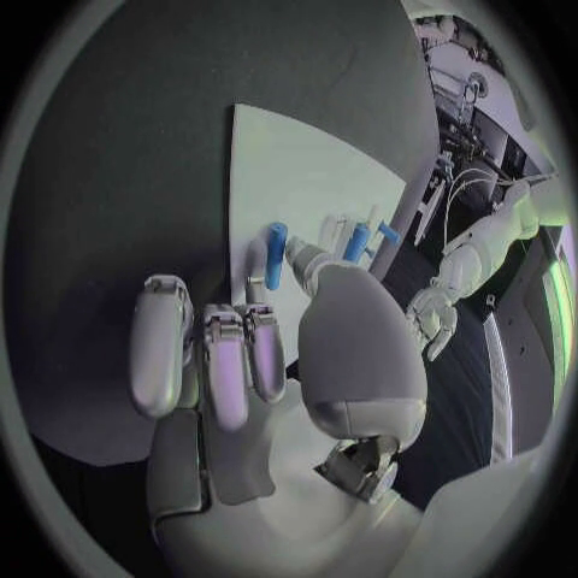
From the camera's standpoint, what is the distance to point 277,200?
4.58 inches

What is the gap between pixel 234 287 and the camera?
13.2 centimetres

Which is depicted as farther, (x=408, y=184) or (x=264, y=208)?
(x=408, y=184)

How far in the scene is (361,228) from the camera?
0.184 meters

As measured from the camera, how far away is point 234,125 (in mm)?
69

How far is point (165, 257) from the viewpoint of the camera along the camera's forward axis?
0.085 meters

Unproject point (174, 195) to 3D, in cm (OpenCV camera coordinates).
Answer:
(-6.2, -4.2, 7.1)

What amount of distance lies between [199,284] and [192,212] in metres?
0.046

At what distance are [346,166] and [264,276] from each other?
0.125 metres

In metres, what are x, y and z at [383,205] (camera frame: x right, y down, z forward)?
(0.182, -0.125, 0.253)

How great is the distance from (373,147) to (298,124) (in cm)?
12.8

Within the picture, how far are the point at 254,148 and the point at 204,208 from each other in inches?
1.70

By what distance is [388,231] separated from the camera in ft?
0.843

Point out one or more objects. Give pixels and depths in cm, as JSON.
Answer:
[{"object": "small blue peg", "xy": [276, 255], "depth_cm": 12.9}]

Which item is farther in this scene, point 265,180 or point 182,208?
point 265,180

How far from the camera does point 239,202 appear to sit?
0.097m

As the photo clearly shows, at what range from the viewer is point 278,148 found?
93mm

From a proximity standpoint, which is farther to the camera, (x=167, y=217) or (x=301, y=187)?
(x=301, y=187)
